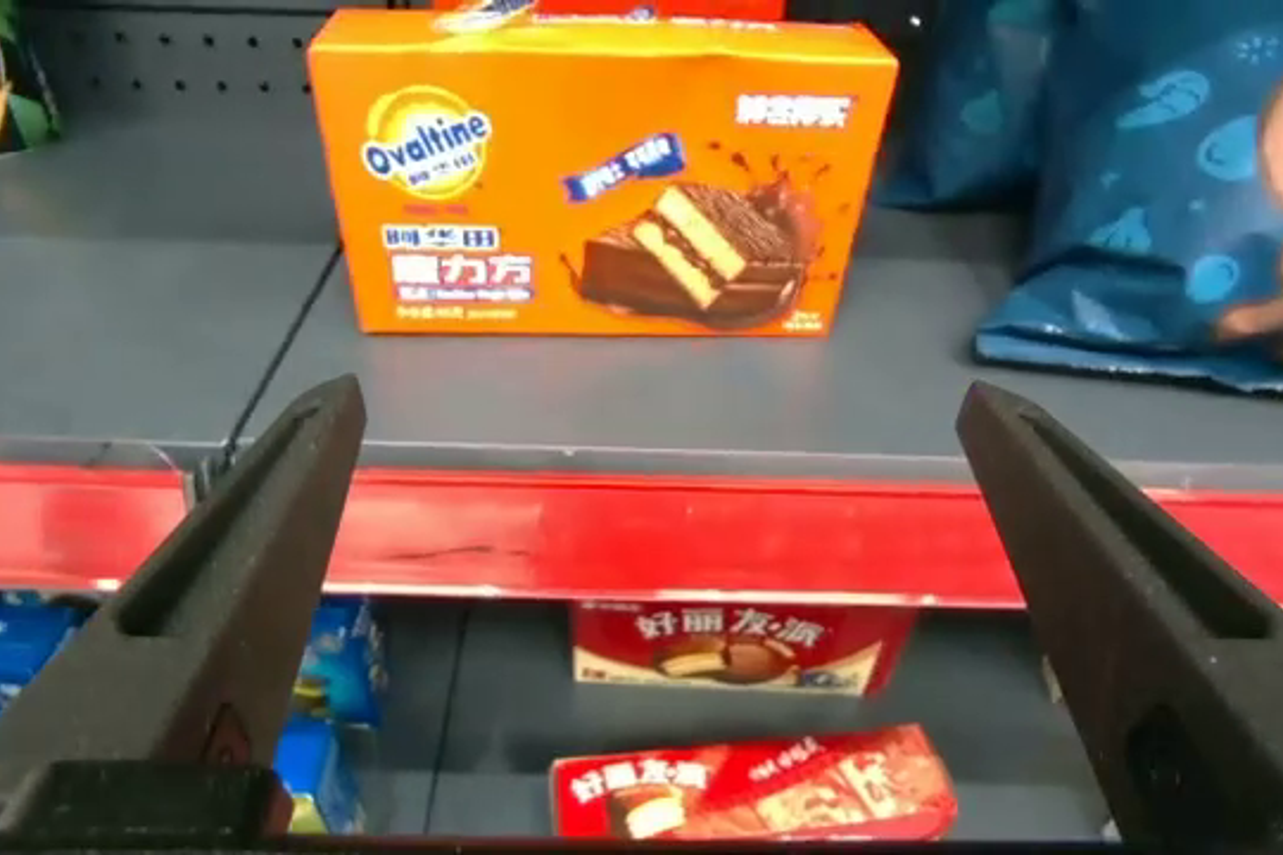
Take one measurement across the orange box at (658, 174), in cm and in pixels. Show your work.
Physical span ~ 18.0 cm
Edges: (329, 170), (869, 177)
Span in pixels = sqrt((869 - 329)**2 + (177 - 170)**2) = 540 px
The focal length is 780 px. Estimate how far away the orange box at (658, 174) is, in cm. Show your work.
Depth = focal length * physical span / span in pixels = 780 * 18.0 / 540 = 26.0 cm
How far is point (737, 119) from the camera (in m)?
0.252
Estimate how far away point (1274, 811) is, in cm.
6.4
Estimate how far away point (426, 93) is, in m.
0.232
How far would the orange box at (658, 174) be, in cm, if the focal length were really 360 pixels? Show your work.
Depth = focal length * physical span / span in pixels = 360 * 18.0 / 540 = 12.0 cm
